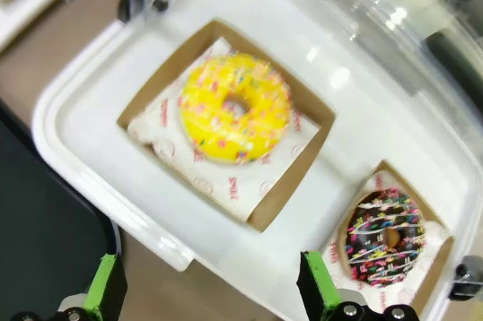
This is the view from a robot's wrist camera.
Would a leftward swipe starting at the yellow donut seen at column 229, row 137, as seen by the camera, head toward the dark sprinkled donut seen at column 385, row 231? no
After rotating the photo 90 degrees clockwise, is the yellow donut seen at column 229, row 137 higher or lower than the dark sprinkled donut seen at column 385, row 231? higher
